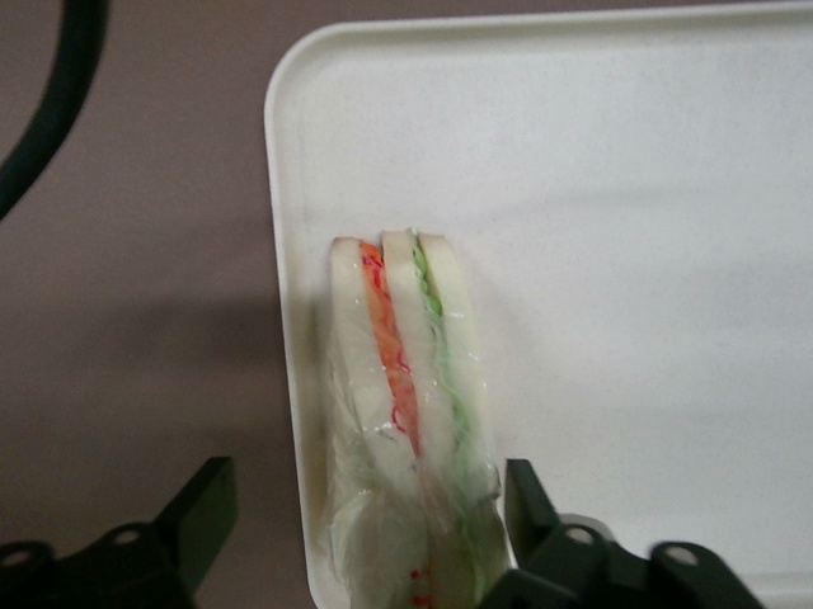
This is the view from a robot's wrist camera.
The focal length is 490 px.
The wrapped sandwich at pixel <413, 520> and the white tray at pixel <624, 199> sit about fifteen centimetres from each other.
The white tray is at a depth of twenty centimetres.
